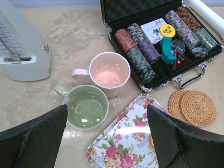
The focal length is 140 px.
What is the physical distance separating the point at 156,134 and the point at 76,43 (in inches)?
14.49

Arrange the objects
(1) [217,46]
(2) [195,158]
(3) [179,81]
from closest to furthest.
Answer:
1. (2) [195,158]
2. (3) [179,81]
3. (1) [217,46]

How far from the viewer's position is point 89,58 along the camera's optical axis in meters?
0.395

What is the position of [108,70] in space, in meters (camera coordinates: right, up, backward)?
(-0.017, 0.038, -0.364)

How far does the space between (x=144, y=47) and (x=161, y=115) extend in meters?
0.298

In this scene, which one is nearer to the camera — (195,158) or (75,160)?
(195,158)

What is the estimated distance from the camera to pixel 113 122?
0.326 m

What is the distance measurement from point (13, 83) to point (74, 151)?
23.1 cm

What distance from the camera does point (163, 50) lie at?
39.4cm

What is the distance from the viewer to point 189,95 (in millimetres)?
368

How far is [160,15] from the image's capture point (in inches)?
17.15

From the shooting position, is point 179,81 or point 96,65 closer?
point 96,65

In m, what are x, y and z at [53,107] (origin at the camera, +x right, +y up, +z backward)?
(-0.151, -0.055, -0.337)

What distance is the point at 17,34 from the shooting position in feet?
0.833

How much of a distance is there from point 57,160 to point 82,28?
14.60 inches

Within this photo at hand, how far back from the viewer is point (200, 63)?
381 mm

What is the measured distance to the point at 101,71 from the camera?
356mm
